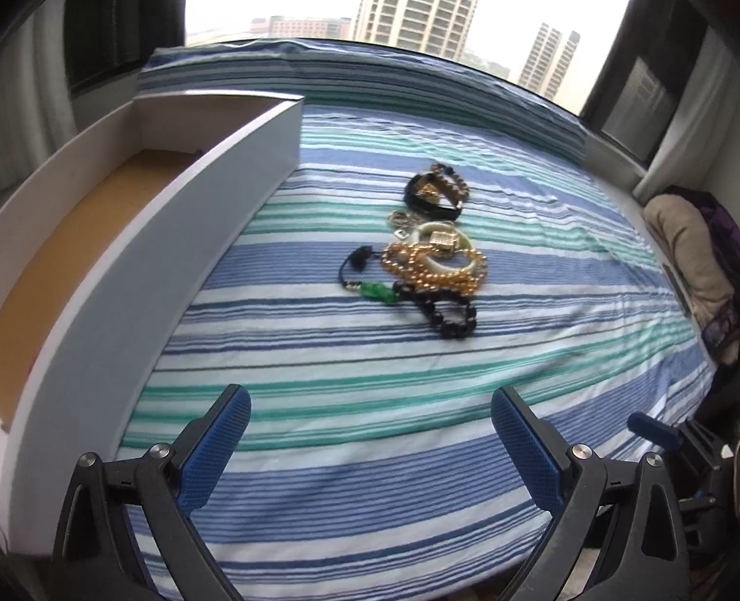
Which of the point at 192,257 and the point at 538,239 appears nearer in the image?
the point at 192,257

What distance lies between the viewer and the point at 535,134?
0.63 meters

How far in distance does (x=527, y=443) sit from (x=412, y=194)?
0.31 metres

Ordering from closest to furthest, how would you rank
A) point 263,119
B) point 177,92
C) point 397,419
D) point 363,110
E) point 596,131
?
point 397,419 < point 263,119 < point 177,92 < point 363,110 < point 596,131

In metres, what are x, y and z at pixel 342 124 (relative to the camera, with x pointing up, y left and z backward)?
(0.319, 0.049, -0.469)

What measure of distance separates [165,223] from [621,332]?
52.3 centimetres

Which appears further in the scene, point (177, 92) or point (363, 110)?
point (363, 110)

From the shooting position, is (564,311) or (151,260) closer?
(151,260)

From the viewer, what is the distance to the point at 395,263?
0.934ft

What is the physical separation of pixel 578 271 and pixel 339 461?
40.3 cm

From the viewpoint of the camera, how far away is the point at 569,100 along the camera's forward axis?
2.260 ft

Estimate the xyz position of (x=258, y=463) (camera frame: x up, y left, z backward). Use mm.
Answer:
(-108, 74, -167)

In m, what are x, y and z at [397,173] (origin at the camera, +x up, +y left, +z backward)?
(0.179, -0.039, -0.392)

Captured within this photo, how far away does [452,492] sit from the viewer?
0.582 feet

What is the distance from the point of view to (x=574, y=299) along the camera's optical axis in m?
0.32

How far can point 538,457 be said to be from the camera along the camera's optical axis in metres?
0.07

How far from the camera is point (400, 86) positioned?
52.4 cm

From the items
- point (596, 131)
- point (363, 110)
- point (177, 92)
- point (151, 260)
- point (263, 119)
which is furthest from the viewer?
point (596, 131)

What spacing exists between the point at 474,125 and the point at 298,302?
2.086 feet

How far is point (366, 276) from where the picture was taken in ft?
0.91

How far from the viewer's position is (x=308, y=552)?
0.14 m

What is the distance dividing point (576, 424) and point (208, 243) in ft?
1.25

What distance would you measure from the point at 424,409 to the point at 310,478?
9.7 cm
